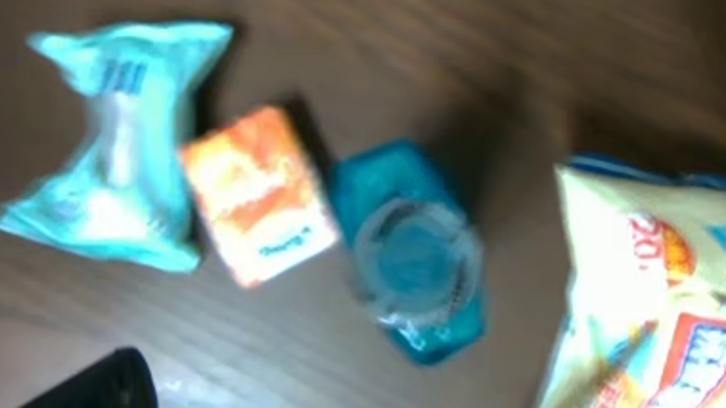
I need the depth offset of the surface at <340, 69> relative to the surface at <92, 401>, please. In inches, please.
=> 9.5 inches
